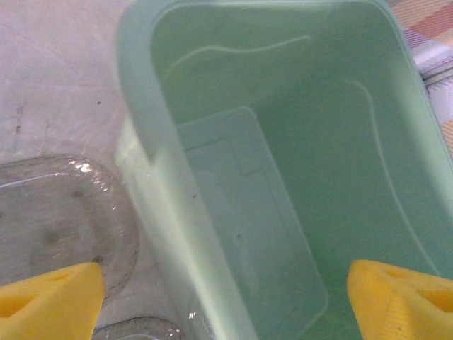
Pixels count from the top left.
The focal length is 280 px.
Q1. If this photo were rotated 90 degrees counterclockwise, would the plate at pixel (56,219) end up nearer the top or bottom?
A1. Bottom

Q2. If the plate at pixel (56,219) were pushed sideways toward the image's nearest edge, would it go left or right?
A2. Left

